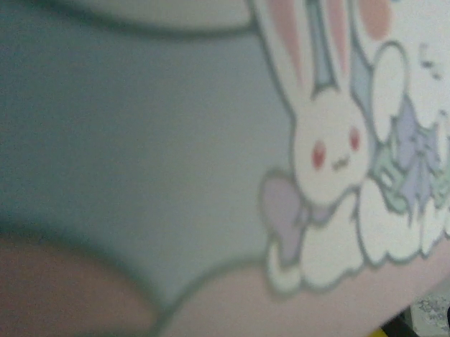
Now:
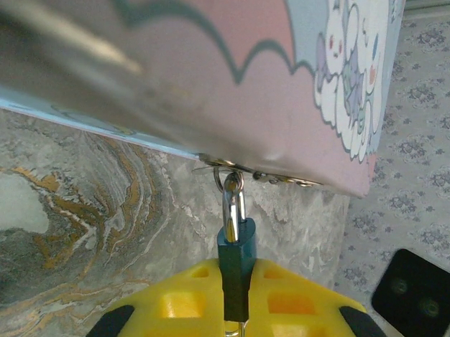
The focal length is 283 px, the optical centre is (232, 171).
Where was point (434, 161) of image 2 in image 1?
out of view
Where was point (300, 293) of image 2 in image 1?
moved
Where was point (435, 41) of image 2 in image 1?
out of view
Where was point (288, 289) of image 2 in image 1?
moved
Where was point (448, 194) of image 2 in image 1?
out of view
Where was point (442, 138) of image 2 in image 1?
out of view
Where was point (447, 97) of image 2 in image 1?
out of view
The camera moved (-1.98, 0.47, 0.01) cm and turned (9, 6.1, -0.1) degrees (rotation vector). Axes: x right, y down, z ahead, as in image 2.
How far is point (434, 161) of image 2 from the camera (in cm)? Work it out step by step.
In image 1: out of view, so can't triangulate
Depth by eye ≈ 55.7 cm
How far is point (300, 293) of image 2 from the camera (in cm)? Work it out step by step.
In image 1: it moved, so can't triangulate
Depth by eye ≈ 6.8 cm
